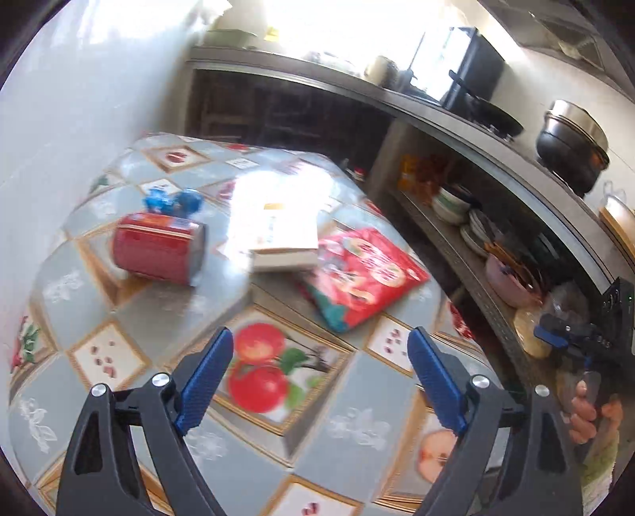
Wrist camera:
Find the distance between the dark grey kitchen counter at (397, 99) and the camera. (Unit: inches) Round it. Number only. 34
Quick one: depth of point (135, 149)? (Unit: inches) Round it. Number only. 15
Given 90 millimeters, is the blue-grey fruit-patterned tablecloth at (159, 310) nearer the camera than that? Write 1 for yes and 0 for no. 0
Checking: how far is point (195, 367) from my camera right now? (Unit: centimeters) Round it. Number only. 8
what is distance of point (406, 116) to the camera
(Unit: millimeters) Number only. 862
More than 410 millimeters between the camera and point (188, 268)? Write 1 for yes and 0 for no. 0
